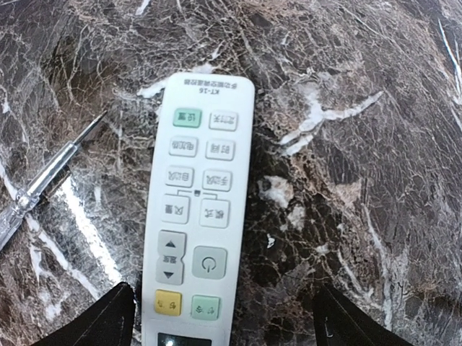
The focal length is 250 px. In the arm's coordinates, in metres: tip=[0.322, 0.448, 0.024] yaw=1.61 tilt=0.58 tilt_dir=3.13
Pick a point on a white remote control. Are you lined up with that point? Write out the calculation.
White remote control: at (198, 217)
Spot straight below the gripper: (225, 299)
Gap right in the image: about -0.010 m
Gap up in the image: about 0.035 m
Image right, in the arm's axes = (cos(yaw), sin(yaw)) = (cos(1.61), sin(1.61)) = (-0.039, 0.999)
Image up, in the arm's axes = (-sin(yaw), cos(yaw)) = (-0.999, -0.039)
Move = gap right * image right + gap up * image up = -0.010 * (-0.039, 0.999) + 0.035 * (-0.999, -0.039) = (-0.035, -0.011) m
Target = tip + move = (0.322, 0.448) + (-0.035, -0.011) = (0.287, 0.437) m
Length of the move = sqrt((-0.035)^2 + (-0.011)^2) = 0.037 m
Lined up (within 0.02 m)? 0.037 >= 0.02, so no
